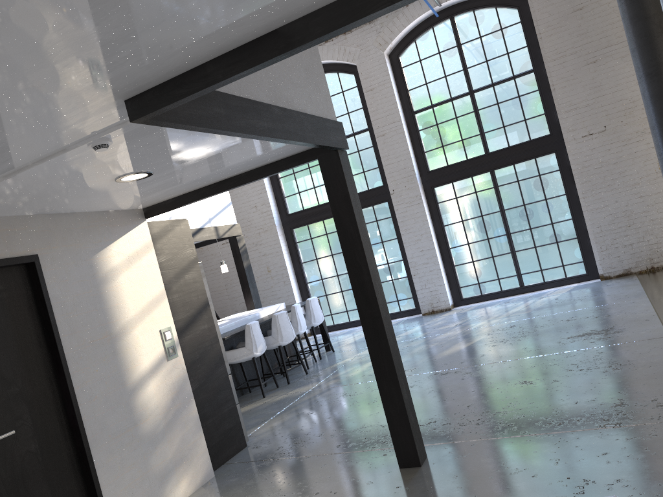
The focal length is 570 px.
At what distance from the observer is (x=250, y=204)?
11671 millimetres

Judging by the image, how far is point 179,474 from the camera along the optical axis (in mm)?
4396

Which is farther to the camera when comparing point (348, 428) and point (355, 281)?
point (348, 428)

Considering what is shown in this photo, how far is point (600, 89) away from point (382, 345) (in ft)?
23.2

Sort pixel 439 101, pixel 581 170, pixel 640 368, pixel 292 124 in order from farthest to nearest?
1. pixel 439 101
2. pixel 581 170
3. pixel 640 368
4. pixel 292 124

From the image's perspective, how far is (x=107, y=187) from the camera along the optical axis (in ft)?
11.7

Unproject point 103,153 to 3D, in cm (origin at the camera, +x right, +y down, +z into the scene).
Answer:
(-110, -50, 276)

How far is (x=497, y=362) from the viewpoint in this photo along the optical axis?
5958 millimetres

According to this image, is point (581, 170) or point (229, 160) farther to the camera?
point (581, 170)

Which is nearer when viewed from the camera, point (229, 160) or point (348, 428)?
point (229, 160)

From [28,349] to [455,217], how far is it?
8005mm

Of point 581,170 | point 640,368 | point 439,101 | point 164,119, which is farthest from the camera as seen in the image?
point 439,101

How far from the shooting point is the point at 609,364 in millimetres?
4927

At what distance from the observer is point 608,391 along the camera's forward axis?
4.32m

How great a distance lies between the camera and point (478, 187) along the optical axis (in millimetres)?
10112

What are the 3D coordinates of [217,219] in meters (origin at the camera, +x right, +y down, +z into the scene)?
(-1.80, -0.60, 9.04)

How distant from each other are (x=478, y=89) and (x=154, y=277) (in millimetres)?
7249

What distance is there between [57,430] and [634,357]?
4544 millimetres

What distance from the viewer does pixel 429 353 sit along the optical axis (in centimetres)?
723

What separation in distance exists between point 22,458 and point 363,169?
331 inches

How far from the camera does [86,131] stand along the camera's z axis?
2378 millimetres

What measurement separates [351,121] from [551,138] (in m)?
3.60

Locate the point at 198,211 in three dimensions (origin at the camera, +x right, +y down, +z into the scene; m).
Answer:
(-2.01, -0.69, 8.67)
